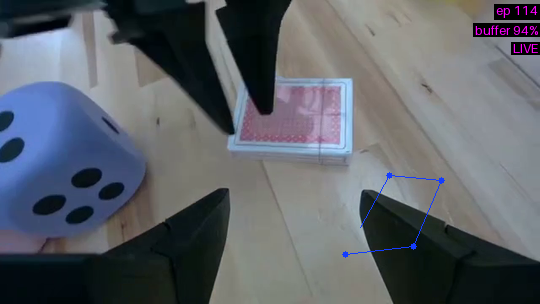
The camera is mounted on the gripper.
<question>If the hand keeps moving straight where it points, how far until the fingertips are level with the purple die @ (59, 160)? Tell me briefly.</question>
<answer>0.051 m from the fingertips.</answer>
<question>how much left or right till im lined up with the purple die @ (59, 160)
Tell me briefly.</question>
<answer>Maybe 0.134 m to the left.</answer>
